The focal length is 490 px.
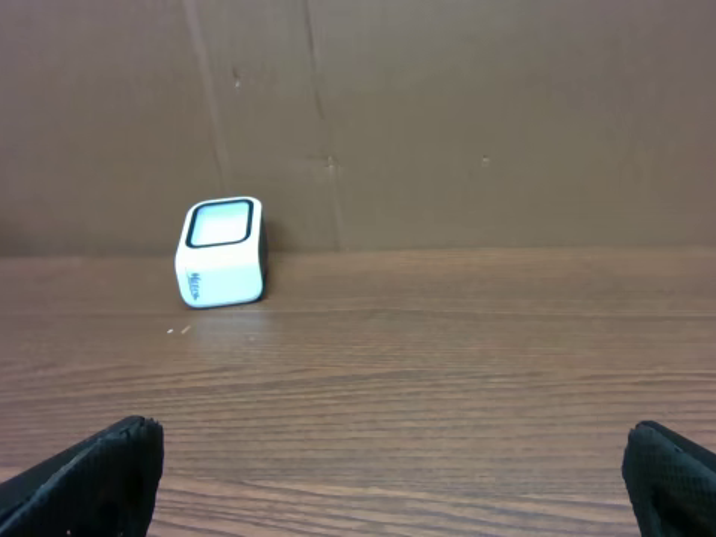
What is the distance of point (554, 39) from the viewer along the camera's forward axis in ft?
1.63

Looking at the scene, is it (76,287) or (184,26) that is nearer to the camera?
(184,26)

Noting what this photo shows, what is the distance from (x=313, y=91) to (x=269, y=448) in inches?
15.94

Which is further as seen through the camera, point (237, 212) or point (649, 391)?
point (237, 212)

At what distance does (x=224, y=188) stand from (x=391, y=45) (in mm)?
284

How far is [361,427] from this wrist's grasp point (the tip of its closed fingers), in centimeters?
27.4

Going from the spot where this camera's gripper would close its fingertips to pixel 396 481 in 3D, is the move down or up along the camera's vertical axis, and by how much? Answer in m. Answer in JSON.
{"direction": "down", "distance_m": 0.101}

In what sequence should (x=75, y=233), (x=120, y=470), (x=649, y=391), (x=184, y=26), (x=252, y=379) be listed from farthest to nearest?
(x=75, y=233) > (x=184, y=26) > (x=252, y=379) > (x=649, y=391) > (x=120, y=470)

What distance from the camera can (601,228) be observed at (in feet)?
1.88

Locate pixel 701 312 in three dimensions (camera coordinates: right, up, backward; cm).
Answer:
(32.6, -4.2, -43.1)

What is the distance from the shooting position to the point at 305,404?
38.5cm

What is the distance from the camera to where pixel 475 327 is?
453 millimetres

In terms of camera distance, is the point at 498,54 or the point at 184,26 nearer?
the point at 498,54

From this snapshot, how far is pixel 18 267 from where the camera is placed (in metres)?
0.73

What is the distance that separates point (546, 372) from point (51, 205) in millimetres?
711

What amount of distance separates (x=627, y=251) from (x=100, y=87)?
26.95 inches

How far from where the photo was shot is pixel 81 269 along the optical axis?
698 millimetres

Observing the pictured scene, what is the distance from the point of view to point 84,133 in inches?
26.23

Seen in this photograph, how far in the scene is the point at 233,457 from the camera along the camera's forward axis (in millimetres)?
346

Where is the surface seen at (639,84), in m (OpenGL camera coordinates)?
(0.304, 0.199, -0.496)

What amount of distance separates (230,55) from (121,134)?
0.632 feet

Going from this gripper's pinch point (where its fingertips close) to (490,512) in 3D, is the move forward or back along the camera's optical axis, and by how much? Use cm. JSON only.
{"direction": "forward", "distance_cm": 18.4}

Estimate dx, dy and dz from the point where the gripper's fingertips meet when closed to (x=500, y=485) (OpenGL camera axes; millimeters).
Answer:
(81, -100, -199)

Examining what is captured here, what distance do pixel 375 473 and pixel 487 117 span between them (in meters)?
0.41

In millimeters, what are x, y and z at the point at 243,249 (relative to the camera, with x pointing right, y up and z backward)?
(-121, 20, -530)

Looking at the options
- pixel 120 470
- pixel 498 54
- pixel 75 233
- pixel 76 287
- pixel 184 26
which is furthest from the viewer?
pixel 75 233

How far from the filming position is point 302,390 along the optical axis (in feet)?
1.32
